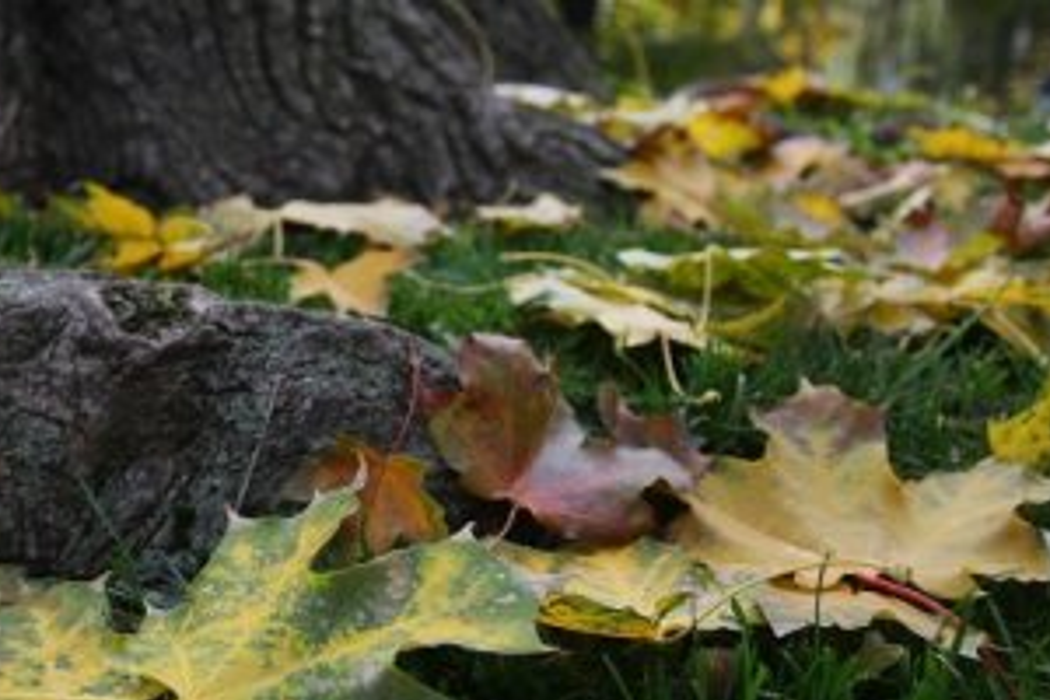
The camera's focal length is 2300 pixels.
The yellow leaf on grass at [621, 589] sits 24 inches from the camera.
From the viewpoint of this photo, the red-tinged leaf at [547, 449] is 26 inches away.
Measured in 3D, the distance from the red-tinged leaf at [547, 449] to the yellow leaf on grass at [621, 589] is 3 inches.
